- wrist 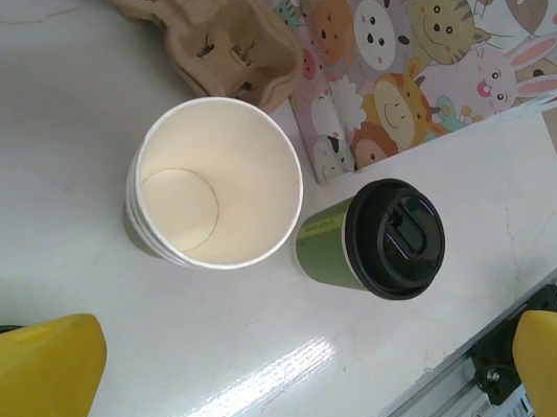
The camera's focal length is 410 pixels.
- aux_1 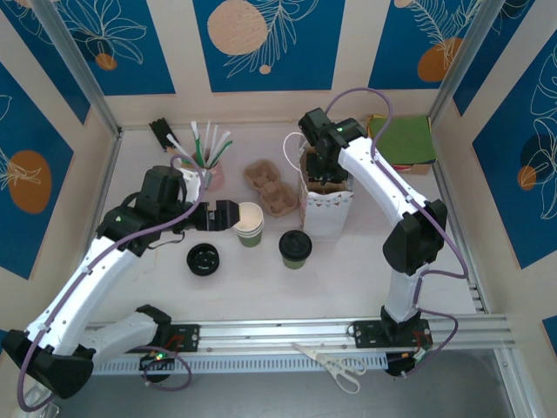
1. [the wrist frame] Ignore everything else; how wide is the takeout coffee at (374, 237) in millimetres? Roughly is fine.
Probably around 116 mm.
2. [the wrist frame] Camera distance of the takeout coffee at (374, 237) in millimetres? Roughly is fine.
I'd estimate 274 mm.
